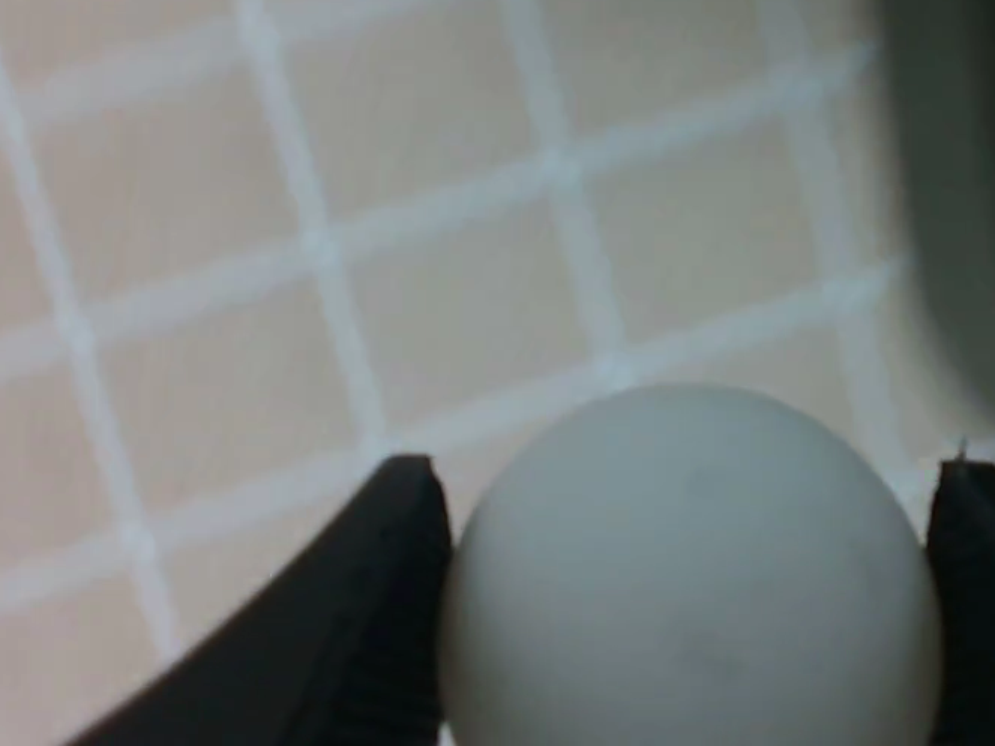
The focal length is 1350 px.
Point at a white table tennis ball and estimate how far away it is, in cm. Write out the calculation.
Position in the image: (691, 598)
Edge pixels: (452, 565), (926, 565)
Size in pixels = 926 - 452 = 474 px
Physical size: about 3.7 cm
Distance = focal length * physical size / size in pixels = 1350 * 3.7 / 474 = 10.5 cm
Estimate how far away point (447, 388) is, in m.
0.26
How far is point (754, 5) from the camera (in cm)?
25.6
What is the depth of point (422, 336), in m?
0.26
